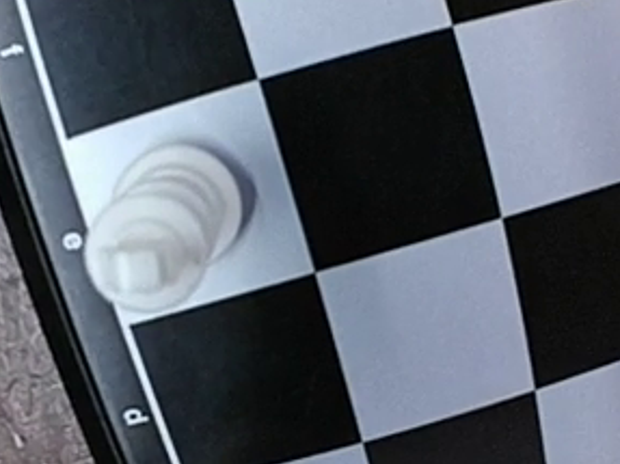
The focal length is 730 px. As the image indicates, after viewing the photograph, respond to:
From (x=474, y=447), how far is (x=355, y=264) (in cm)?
4.0

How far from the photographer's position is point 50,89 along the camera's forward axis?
0.109 meters

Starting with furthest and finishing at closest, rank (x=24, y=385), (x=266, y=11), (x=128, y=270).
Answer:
(x=24, y=385), (x=266, y=11), (x=128, y=270)

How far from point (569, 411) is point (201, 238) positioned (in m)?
0.081

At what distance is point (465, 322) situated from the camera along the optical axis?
0.392ft

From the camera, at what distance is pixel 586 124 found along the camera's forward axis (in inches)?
4.50

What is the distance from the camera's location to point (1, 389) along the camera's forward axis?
135 millimetres

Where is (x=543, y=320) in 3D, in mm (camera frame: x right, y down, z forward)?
(40, 15, 120)

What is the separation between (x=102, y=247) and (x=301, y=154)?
47 mm

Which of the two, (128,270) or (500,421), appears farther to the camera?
(500,421)

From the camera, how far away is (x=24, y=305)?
5.20 inches

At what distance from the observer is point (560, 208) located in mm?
117

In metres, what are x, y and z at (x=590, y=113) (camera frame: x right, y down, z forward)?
(0.046, -0.019, 0.114)

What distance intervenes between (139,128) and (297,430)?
0.056 m

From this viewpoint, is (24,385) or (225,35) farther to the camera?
(24,385)

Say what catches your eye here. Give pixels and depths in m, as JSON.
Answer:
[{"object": "board", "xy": [448, 158], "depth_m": 0.114}]

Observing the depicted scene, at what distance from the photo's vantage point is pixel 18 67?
0.354ft

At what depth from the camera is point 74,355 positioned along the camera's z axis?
0.386 feet
